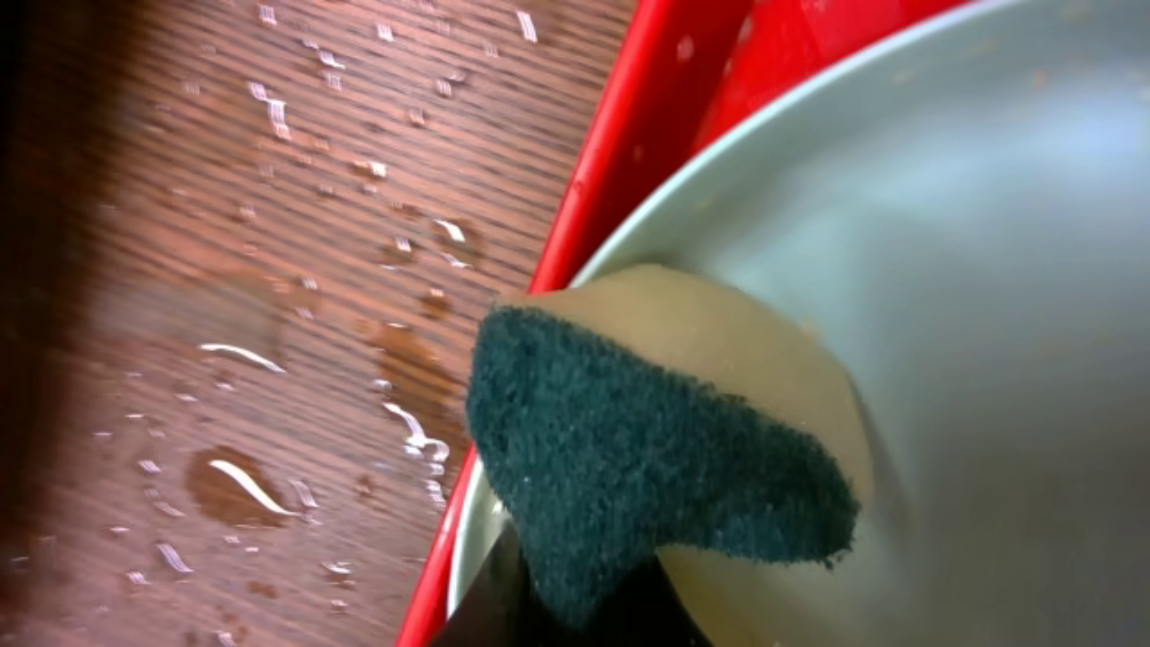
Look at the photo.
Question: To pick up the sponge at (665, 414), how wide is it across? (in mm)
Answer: 34mm

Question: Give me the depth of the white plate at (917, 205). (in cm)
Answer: 7.9cm

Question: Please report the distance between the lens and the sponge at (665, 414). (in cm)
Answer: 6.0cm

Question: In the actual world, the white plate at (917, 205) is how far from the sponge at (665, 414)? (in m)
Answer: 0.049m

